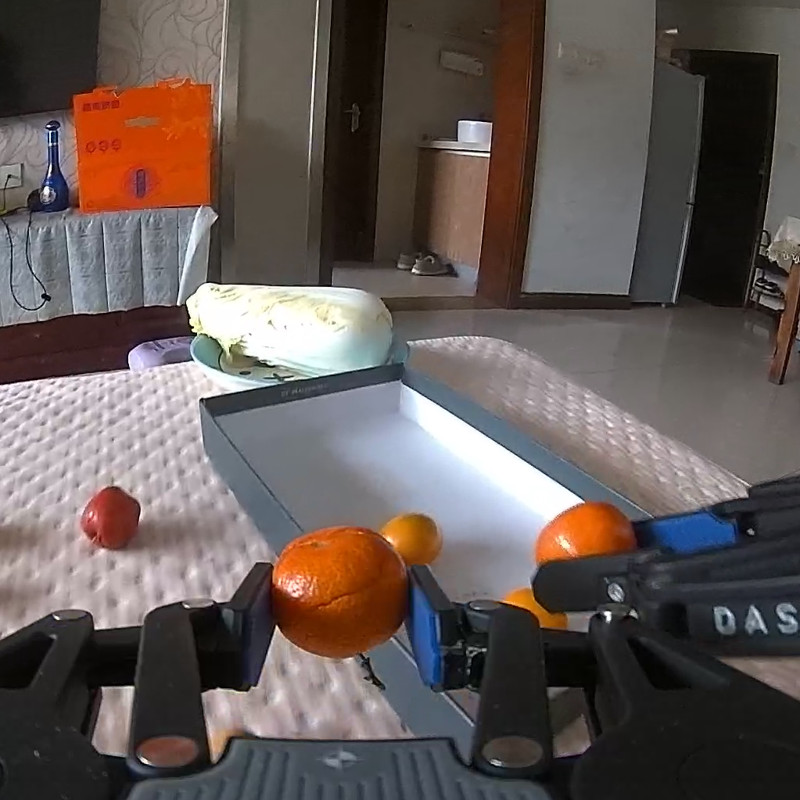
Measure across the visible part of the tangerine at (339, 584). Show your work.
Real size ≈ 3.2 cm
Endpoints: (339, 527), (339, 658)
Apparent size = 658 - 527 = 131 px
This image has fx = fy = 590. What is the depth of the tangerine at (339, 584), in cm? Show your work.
Depth = focal length · real size / apparent size = 590 · 3.2 / 131 = 14.4 cm
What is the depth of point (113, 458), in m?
0.412
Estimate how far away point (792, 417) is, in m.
1.876
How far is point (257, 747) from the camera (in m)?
0.061
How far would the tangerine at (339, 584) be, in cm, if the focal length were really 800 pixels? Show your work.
Depth = focal length · real size / apparent size = 800 · 3.2 / 131 = 19.5 cm
